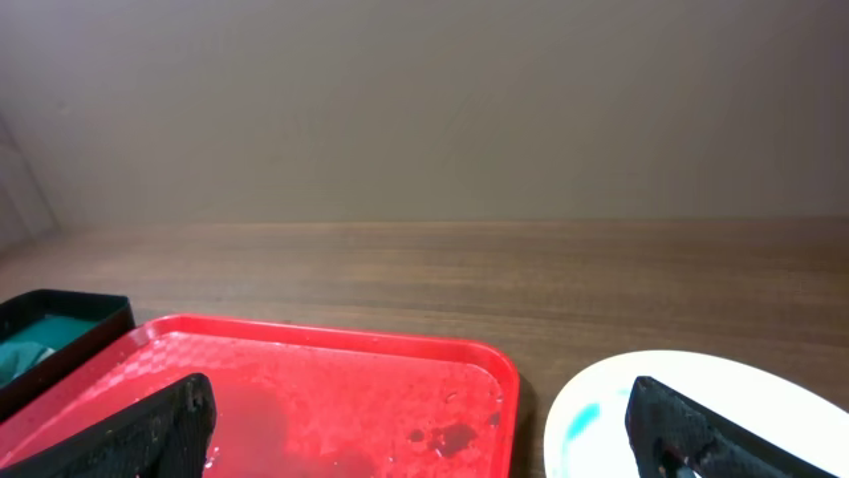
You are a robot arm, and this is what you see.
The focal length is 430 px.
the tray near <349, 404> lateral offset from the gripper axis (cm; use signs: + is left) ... +5.7
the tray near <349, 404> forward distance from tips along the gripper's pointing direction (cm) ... 18.0
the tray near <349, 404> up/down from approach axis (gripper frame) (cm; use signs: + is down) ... +18.8
